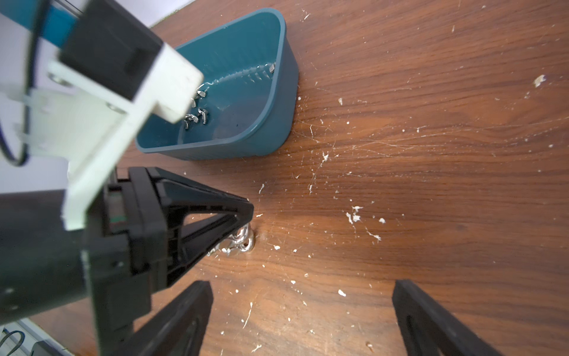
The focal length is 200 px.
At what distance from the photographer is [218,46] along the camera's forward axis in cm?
28.9

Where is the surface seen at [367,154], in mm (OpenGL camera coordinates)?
(78, 24, -210)

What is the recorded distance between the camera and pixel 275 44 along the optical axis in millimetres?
273

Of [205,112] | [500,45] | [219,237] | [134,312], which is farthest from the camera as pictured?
[205,112]

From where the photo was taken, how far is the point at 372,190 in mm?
199

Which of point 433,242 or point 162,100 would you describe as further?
point 433,242

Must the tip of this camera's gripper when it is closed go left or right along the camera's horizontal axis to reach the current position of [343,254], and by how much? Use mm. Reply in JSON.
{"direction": "right", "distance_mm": 48}

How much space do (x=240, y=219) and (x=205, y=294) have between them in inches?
3.49

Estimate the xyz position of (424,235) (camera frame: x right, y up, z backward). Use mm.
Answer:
(112, -45, -170)

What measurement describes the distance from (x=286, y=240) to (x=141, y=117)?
6.73 inches

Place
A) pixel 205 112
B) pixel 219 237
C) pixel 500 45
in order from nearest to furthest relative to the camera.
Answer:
pixel 219 237 → pixel 500 45 → pixel 205 112

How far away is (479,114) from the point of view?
17.7 cm

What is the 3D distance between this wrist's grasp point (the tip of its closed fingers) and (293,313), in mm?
127

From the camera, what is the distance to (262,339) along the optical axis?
0.20m

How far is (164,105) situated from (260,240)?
17.3 centimetres

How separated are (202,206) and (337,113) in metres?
0.18

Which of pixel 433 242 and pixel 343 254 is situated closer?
pixel 433 242

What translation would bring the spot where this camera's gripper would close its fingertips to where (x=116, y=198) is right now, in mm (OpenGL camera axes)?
(-88, 41, -3)

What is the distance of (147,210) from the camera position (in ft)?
0.32

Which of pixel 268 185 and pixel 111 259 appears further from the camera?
pixel 268 185

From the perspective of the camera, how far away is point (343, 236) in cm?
19.8

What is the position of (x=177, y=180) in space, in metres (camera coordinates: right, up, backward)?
(-0.080, -0.001, -0.137)

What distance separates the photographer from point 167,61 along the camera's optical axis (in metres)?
0.10

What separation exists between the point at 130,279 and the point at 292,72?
0.758 feet

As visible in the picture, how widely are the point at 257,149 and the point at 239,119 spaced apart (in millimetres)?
100

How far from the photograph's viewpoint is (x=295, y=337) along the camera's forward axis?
0.19 m

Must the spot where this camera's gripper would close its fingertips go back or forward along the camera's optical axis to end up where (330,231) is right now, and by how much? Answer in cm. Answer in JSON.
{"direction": "forward", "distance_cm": 11.0}
